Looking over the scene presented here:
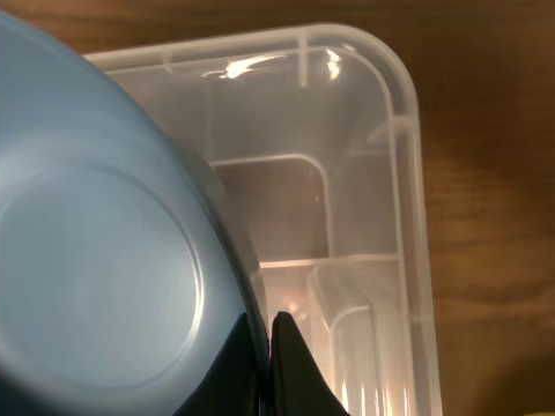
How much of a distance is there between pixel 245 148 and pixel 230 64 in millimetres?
57

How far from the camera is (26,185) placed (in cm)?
13.3

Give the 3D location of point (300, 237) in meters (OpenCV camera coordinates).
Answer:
(0.014, 0.019, 0.243)

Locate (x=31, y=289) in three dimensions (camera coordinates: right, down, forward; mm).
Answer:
(-96, 32, 141)

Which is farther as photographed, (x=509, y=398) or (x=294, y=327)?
(x=509, y=398)

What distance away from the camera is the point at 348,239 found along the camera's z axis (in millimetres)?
242

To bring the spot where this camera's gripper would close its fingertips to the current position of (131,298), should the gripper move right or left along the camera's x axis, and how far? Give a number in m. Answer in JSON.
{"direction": "left", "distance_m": 0.050}

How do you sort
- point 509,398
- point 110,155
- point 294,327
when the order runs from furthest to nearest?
1. point 509,398
2. point 110,155
3. point 294,327

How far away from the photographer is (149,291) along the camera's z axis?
0.14 metres

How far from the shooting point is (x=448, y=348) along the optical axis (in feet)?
0.77

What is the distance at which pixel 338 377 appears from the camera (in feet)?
0.78

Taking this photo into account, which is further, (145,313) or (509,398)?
(509,398)

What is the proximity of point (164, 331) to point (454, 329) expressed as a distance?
18.3 centimetres

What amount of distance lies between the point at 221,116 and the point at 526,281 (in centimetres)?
21.8

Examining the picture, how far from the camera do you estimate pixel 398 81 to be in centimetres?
23.9

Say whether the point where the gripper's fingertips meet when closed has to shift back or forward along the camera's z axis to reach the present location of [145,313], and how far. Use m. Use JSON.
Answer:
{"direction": "forward", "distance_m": 0.042}

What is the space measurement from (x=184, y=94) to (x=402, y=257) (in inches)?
7.02

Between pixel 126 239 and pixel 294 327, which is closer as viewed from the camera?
pixel 294 327

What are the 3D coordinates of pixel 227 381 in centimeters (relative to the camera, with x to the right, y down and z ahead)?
(-0.8, 2.8, 6.0)

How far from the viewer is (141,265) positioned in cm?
13.6

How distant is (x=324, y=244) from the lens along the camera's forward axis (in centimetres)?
24.3

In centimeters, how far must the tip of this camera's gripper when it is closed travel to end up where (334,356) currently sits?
16.1

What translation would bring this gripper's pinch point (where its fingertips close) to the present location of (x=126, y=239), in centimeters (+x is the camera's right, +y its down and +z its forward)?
(-5.1, -2.3, 4.1)

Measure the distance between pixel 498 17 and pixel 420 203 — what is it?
0.13 meters

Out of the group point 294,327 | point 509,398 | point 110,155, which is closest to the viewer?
point 294,327

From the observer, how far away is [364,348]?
0.24 meters

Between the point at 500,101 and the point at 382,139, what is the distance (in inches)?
2.96
